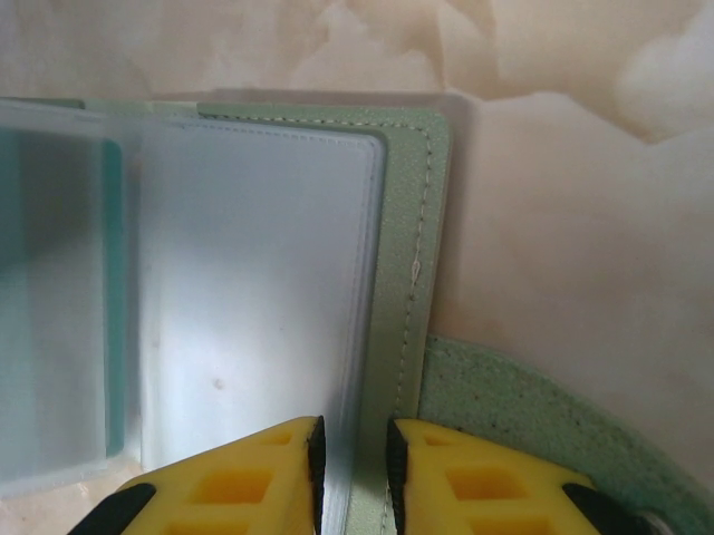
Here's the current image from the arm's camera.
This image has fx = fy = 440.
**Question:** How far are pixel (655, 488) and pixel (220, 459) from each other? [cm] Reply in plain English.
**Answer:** Looks like 7.2 cm.

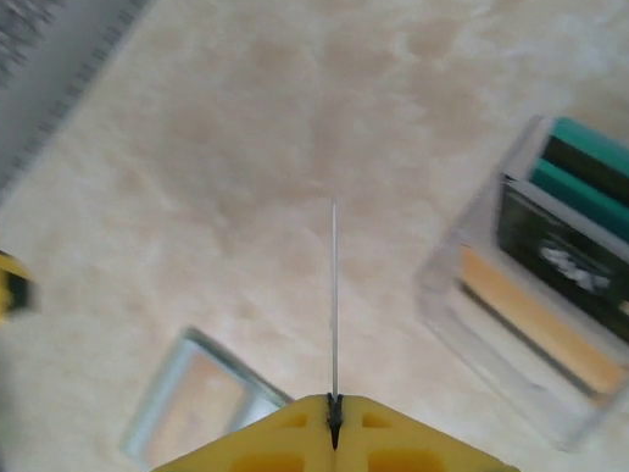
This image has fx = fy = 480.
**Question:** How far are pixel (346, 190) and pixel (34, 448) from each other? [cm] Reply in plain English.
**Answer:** Looks like 35.1 cm.

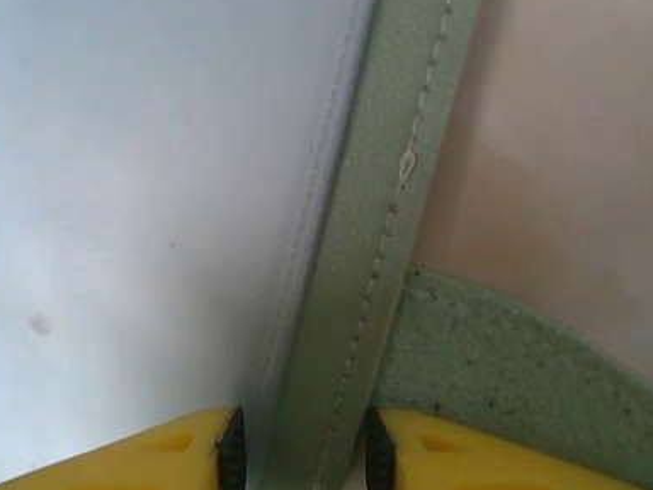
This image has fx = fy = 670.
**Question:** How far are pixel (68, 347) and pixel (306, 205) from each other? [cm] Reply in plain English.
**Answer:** Looks like 4.3 cm.

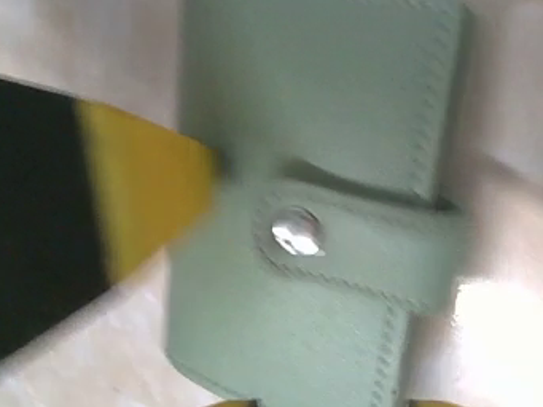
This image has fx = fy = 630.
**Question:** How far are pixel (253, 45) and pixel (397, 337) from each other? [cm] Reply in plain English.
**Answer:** Looks like 7.2 cm.

